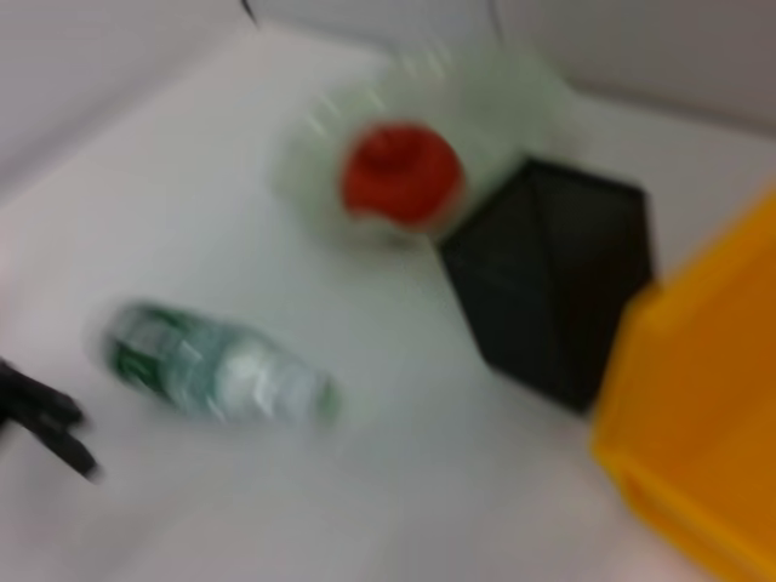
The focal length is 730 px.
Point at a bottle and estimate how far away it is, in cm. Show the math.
Position in the image: (217, 369)
Endpoints: (103, 339), (337, 406)
Size in pixels = sqrt((337 - 103)**2 + (406 - 339)**2) = 243 px
True size ~ 14.7 cm
Depth = focal length * true size / size in pixels = 730 * 14.7 / 243 = 44.2 cm
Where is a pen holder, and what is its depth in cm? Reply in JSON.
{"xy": [553, 279], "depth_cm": 31.6}
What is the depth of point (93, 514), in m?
0.44
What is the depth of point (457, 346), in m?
0.43
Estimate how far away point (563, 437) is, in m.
0.37
